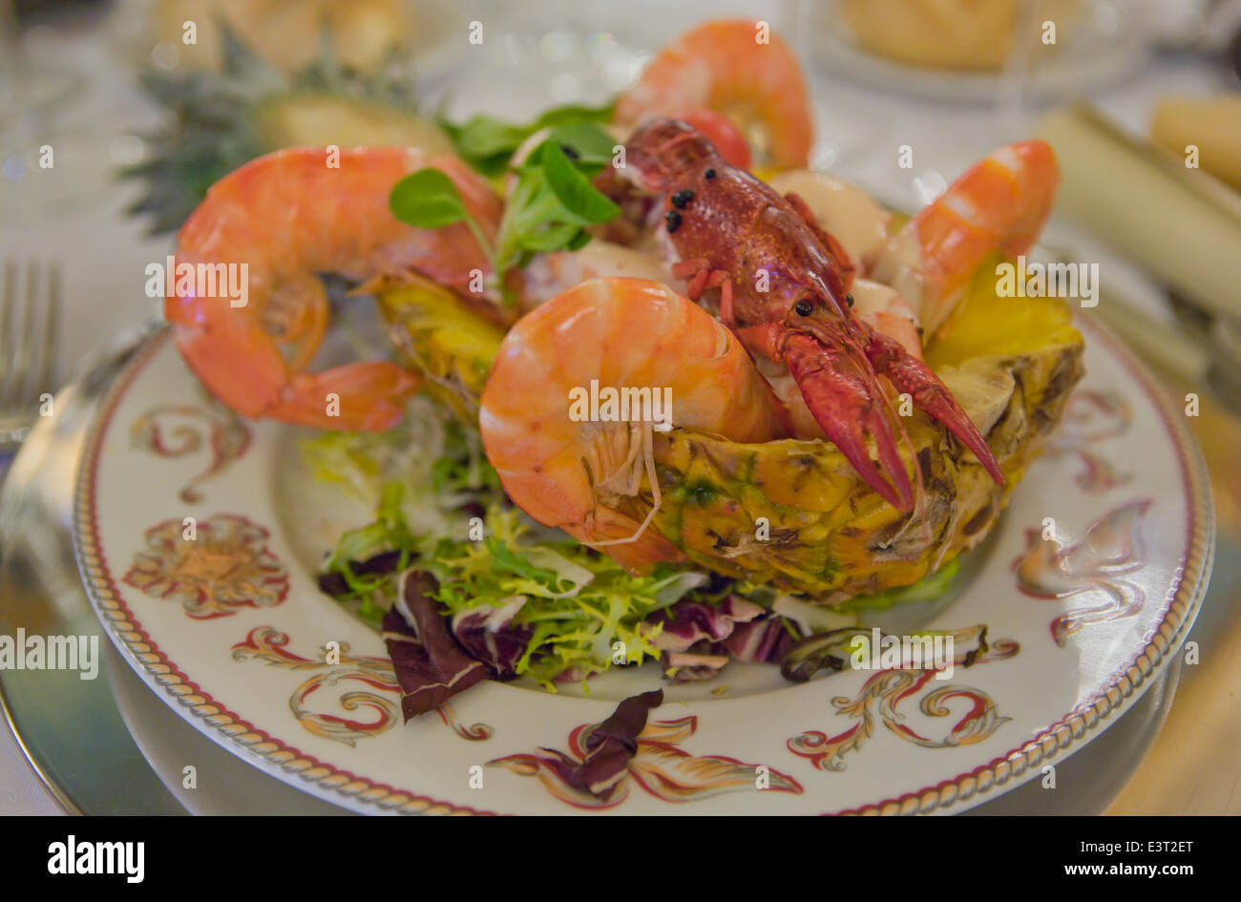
What distance separates the hollowed pineapple half located at (813, 480) from the curly frisée lettuce located at (535, 572), in centimetres? Number only.
Answer: 7.5
Tell me how far into the scene the orange shrimp located at (290, 290) sits, measured from the camera. Report lengths in centimetres. Number only.
Answer: 45.4
From the camera, how far is the white plate located at (691, 745), in centimetres? Number only.
Answer: 35.5
what depth is the curly frisée lettuce located at (535, 572) at
Report lengths in centimetres. Number only.
Answer: 39.7
Can you tell how far the hollowed pineapple half located at (813, 480) is from the camera, in centimetres? Number only.
Answer: 36.2
Distance of the surface at (305, 221) from the lens, in centimetres? Number only.
Answer: 43.5
The surface at (880, 450) and the orange shrimp located at (290, 290): distance, in centimetres? Number only.
Answer: 18.7
